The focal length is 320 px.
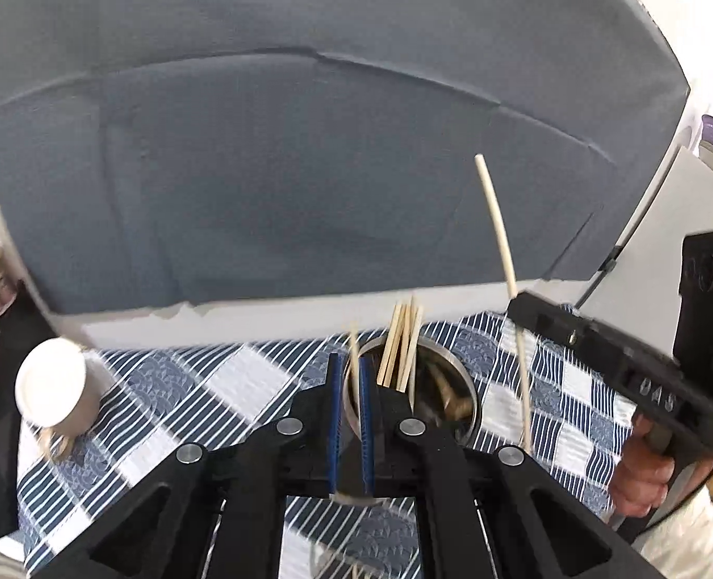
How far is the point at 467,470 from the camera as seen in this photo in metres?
0.061

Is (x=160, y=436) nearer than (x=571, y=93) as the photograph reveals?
Yes

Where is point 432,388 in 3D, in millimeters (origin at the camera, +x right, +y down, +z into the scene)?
(61, 79, 245)

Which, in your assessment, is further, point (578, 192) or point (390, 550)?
point (578, 192)

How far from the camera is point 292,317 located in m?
0.435

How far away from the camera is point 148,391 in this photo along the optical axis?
298 millimetres

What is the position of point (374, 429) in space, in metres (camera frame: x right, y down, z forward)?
(0.005, 0.036, 0.077)

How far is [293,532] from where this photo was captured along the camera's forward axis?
243 mm

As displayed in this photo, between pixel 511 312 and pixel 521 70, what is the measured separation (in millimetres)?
295

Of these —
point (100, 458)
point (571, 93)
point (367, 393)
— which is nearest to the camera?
point (367, 393)

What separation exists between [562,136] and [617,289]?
0.594 m

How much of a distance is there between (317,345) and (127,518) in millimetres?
365

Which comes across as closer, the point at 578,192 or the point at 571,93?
the point at 571,93

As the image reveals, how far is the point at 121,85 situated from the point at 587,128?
1.882ft

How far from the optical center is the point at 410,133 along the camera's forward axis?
0.301 meters

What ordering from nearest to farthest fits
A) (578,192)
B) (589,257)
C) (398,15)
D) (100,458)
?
1. (398,15)
2. (100,458)
3. (578,192)
4. (589,257)

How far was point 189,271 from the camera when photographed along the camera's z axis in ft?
1.150

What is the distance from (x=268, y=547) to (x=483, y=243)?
0.492 meters

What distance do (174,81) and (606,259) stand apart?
95.8 centimetres

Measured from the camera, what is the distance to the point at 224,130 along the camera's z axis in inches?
9.64

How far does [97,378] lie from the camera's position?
11.11 inches

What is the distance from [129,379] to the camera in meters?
0.297

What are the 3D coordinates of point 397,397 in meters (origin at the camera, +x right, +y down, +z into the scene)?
(0.012, 0.032, 0.092)
